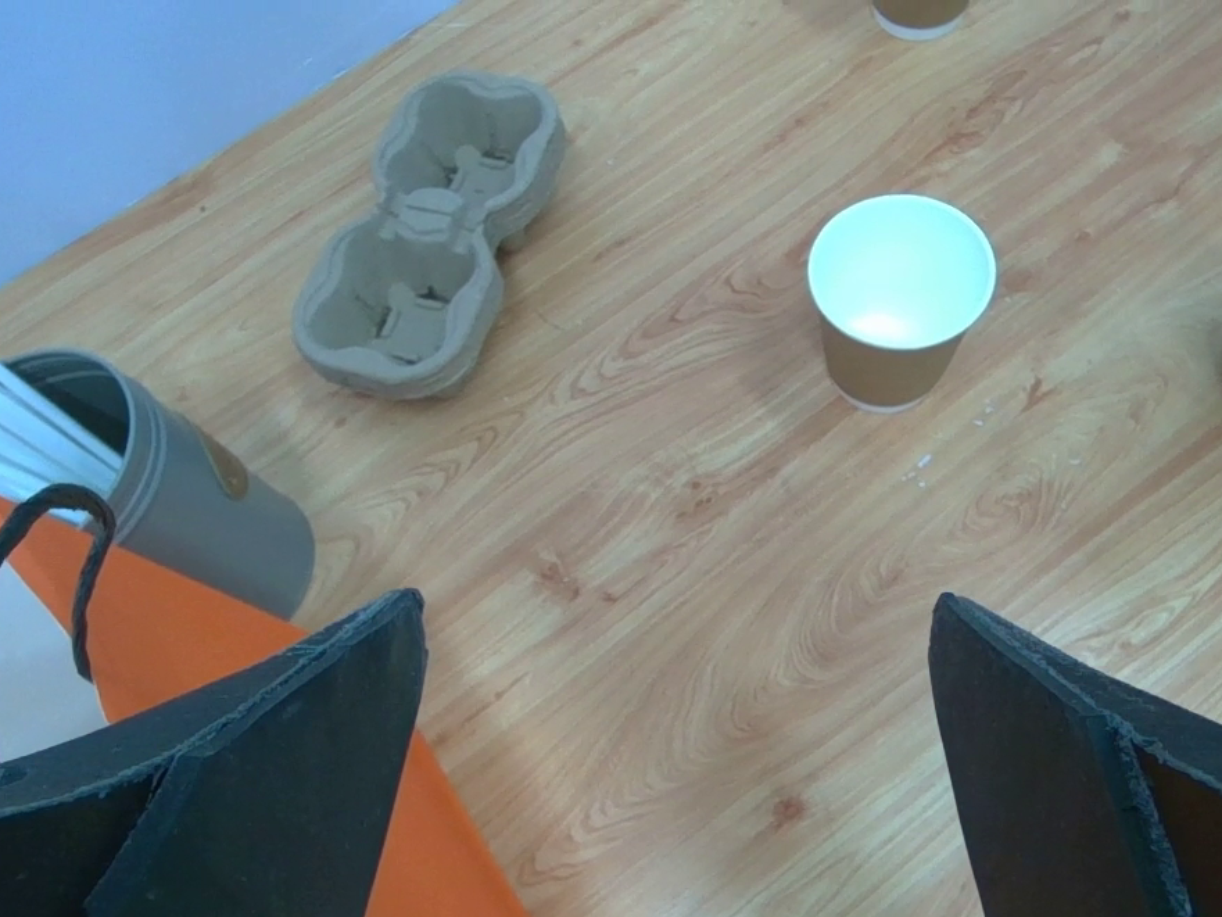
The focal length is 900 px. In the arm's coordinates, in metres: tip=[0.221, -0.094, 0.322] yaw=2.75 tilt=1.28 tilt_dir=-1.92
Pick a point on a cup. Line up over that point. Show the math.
Cup: at (898, 254)
Going straight down, the gripper lands at: (760, 799)
Error right in the image ≈ 0.078 m
Error up in the image ≈ 0.252 m
Image right, in the arm's axes = (cos(yaw), sin(yaw)) = (cos(2.75), sin(2.75)) = (-0.924, 0.382)
Image up, in the arm's axes = (-sin(yaw), cos(yaw)) = (-0.382, -0.924)
Move = error right × image right + error up × image up = 0.078 × (-0.924, 0.382) + 0.252 × (-0.382, -0.924) = (-0.168, -0.203) m
Target = tip + move = (0.221, -0.094) + (-0.168, -0.203) = (0.053, -0.297) m
Length of the move = √((-0.168)² + (-0.203)²) = 0.264 m
Lined up before the move (within 0.02 m)? 0.264 ≥ 0.02, so no
